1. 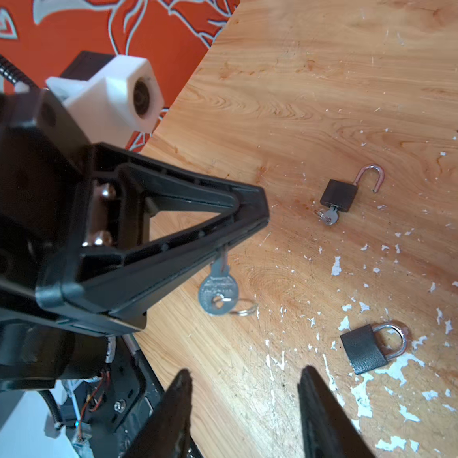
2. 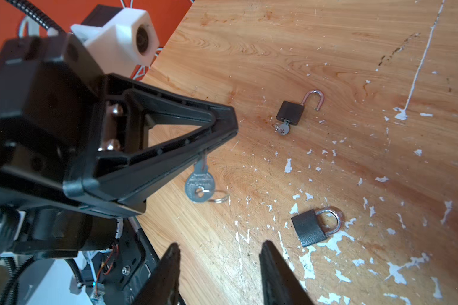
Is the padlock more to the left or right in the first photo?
Right
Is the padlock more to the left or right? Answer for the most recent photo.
Right
